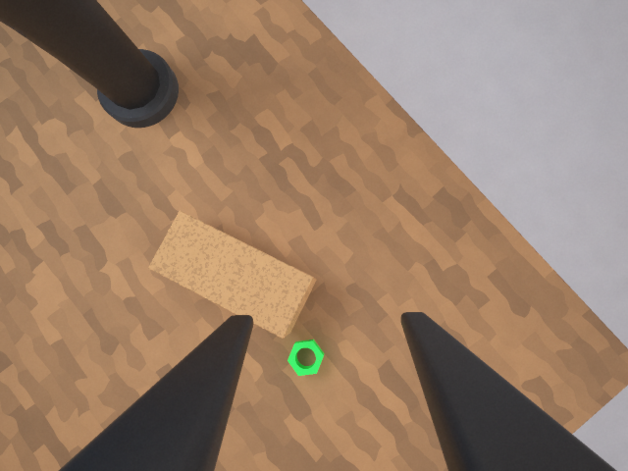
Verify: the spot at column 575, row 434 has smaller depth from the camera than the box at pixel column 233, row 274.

no

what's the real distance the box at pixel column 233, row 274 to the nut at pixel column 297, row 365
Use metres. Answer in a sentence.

In the real scene, the box at pixel column 233, row 274 and the nut at pixel column 297, row 365 are separated by 0.115 meters, point to point.

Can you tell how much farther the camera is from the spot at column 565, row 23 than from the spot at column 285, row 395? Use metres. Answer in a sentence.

Relative to the camera, the spot at column 565, row 23 is deeper than the spot at column 285, row 395 by 0.868 meters.

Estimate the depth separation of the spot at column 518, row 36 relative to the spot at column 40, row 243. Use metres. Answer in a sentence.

Behind the spot at column 40, row 243, at a greater camera distance, sits the spot at column 518, row 36, by 0.830 meters.

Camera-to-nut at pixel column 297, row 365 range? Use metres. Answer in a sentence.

The depth of the nut at pixel column 297, row 365 is 0.402 meters.

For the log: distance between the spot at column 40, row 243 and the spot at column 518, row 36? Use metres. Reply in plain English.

Straight-line distance, the spot at column 40, row 243 to the spot at column 518, row 36: 1.433 meters.

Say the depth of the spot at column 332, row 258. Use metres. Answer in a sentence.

The range from the camera to the spot at column 332, row 258 is 0.433 meters.

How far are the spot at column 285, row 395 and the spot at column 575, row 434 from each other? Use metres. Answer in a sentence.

The spot at column 285, row 395 and the spot at column 575, row 434 are 1.089 meters apart.

